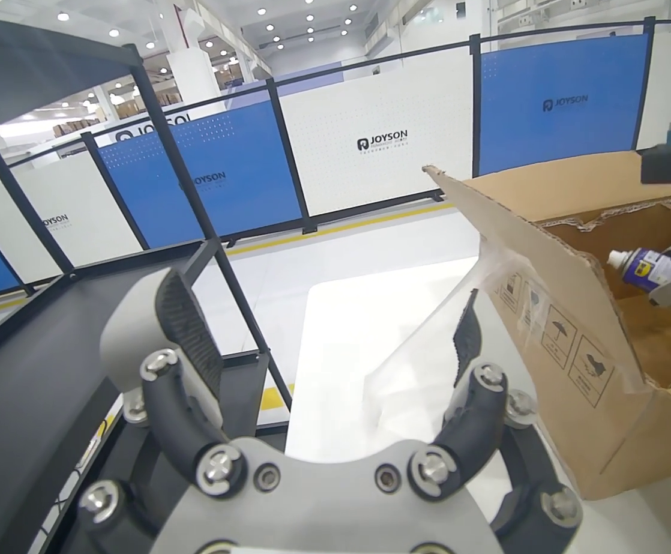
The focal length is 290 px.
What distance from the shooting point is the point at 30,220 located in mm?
534

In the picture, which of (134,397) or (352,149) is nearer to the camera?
(134,397)

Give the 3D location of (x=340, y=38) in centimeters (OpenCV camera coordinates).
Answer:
(7.7, -445.6, 518.3)

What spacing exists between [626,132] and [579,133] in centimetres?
48.0

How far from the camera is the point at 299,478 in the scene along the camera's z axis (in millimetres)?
62

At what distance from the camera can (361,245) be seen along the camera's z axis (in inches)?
85.14

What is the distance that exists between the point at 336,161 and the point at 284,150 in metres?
0.415

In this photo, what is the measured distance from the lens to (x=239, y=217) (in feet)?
8.105

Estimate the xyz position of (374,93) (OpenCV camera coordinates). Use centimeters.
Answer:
(28.6, -134.0, 207.0)

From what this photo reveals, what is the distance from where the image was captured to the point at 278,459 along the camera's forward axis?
6.5 centimetres

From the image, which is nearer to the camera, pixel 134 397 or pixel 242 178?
pixel 134 397

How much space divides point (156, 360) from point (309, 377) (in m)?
0.365

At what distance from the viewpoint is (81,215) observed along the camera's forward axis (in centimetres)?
224.9

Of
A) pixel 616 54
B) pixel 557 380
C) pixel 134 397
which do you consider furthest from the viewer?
pixel 616 54

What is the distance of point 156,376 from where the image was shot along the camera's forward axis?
7.7 cm

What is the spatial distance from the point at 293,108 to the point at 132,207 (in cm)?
154.1

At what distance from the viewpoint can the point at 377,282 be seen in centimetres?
59.9
